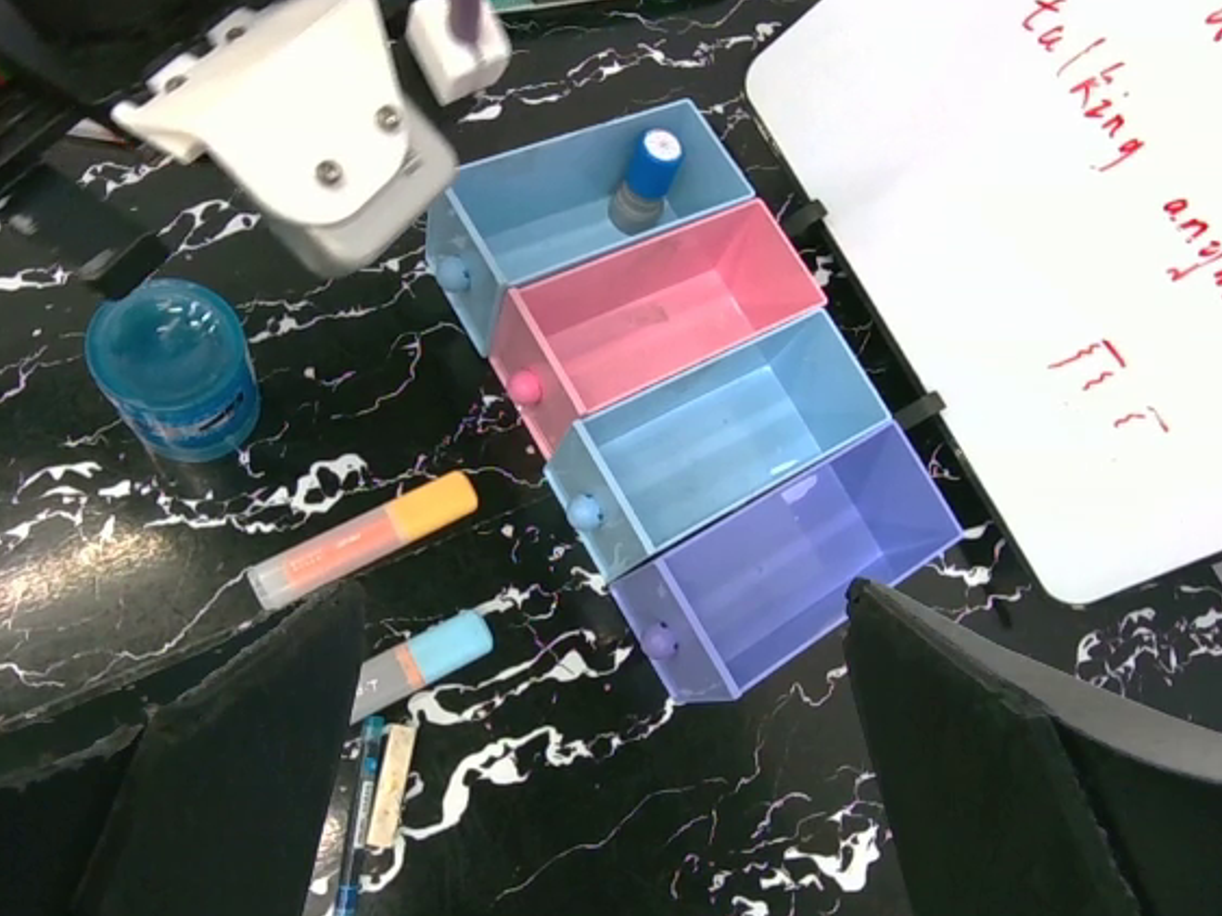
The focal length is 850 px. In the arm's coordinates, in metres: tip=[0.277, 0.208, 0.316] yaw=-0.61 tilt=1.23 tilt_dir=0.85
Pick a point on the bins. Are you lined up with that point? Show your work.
Bins: at (817, 613)
Spot straight below the gripper: (431, 726)
Error right in the picture ~ 0.201 m
Error up in the picture ~ 0.061 m
Picture right, in the arm's axes = (cos(yaw), sin(yaw)) = (cos(-0.61), sin(-0.61)) = (0.820, -0.573)
Picture up, in the arm's axes = (-sin(yaw), cos(yaw)) = (0.573, 0.820)
Move = error right * picture right + error up * picture up = 0.201 * (0.820, -0.573) + 0.061 * (0.573, 0.820) = (0.200, -0.065) m
Target = tip + move = (0.277, 0.208) + (0.200, -0.065) = (0.477, 0.143) m
Length of the move = sqrt(0.200**2 + (-0.065)**2) = 0.210 m
Lined up (within 0.02 m)? 0.210 >= 0.02, so no
